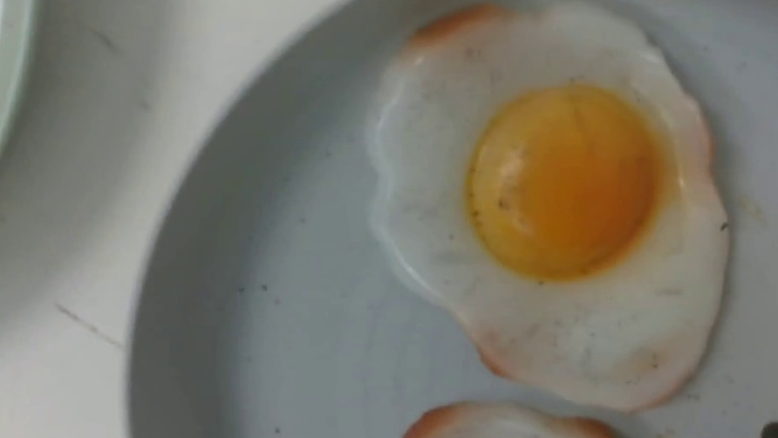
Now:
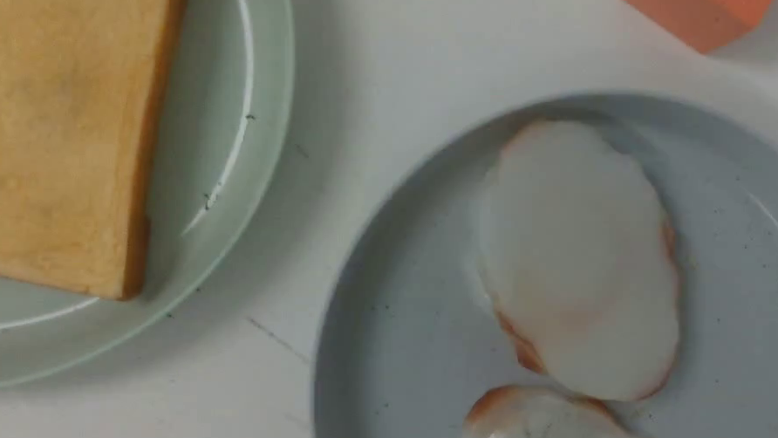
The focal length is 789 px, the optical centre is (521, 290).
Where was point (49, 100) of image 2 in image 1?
out of view
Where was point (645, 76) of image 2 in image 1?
out of view
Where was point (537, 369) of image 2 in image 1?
[501, 372]
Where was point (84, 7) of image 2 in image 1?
out of view
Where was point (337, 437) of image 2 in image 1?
out of view
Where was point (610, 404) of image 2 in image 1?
[612, 422]
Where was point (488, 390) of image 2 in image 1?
[426, 411]
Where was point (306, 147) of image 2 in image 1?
[118, 37]
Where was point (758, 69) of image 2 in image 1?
out of view
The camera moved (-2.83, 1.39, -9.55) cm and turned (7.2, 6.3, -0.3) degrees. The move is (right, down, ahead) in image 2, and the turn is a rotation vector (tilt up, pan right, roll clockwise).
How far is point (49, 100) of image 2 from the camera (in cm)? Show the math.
Same point in image 1: out of view, so can't triangulate
Depth ≈ 20.7 cm
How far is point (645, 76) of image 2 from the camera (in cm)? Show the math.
Same point in image 1: out of view, so can't triangulate
Depth ≈ 26.5 cm
